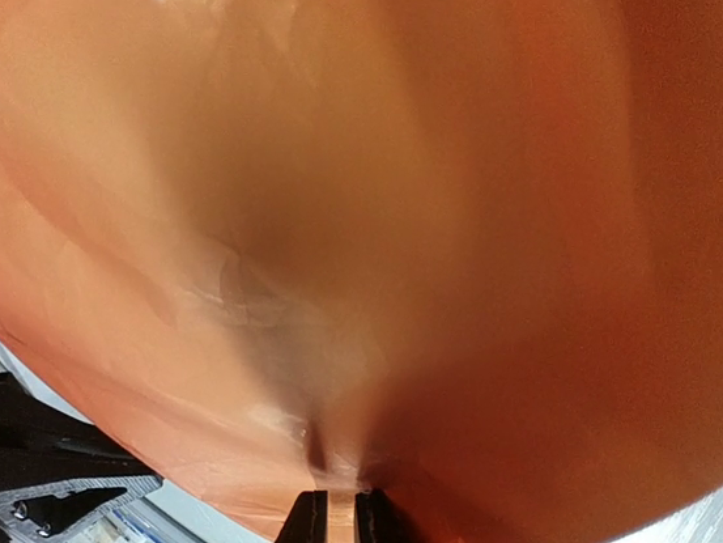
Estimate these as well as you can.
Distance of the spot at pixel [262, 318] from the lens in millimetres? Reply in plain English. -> About 86 mm from the camera.
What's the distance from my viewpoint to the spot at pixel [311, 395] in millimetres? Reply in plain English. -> I'd estimate 90 mm.
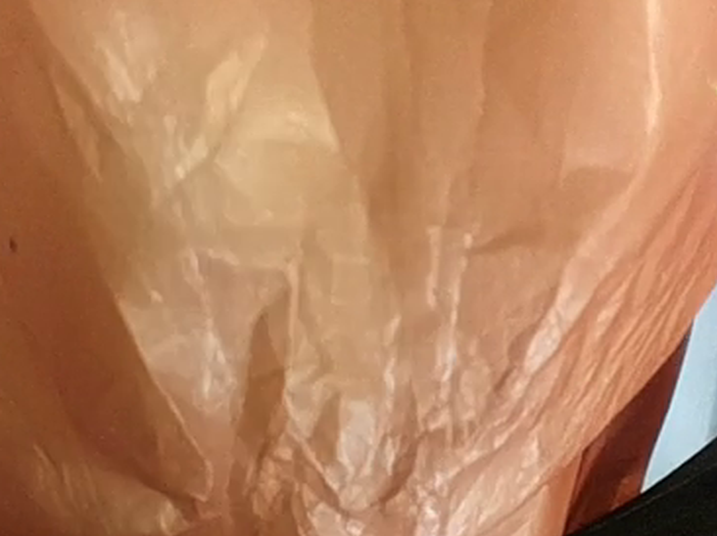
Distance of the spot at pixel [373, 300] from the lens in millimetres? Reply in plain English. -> About 109 mm from the camera.
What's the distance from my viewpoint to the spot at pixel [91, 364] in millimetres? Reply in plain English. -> I'd estimate 71 mm.
